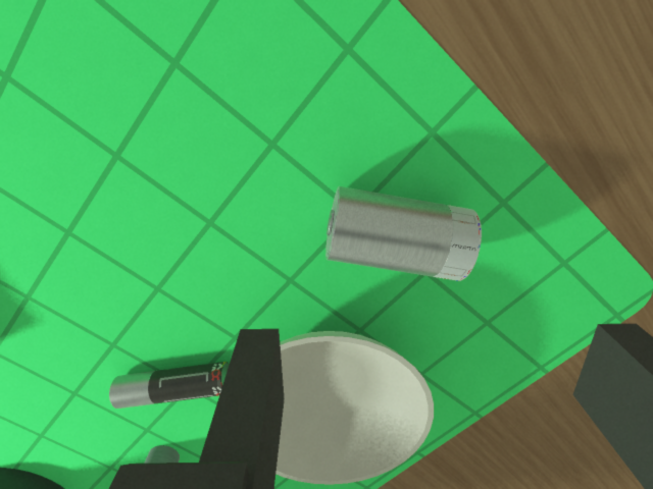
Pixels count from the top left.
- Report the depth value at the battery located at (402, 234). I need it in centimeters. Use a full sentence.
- The battery located at (402, 234) lies at roughly 15.5 cm from the camera.
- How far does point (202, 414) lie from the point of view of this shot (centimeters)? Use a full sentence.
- Along the camera's viewing axis, point (202, 414) is 24.4 cm out.
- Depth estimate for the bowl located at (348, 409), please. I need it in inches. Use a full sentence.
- The distance from the camera to the bowl located at (348, 409) is 9.3 in.
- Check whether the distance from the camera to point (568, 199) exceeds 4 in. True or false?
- true
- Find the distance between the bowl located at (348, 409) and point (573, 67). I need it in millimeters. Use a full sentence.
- The distance separating the bowl located at (348, 409) and point (573, 67) is roughly 211 mm.
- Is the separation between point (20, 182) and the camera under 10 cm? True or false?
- false
